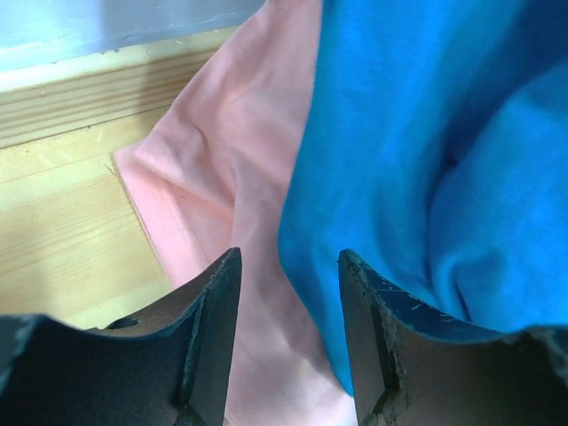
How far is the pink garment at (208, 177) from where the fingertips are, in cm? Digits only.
9.8
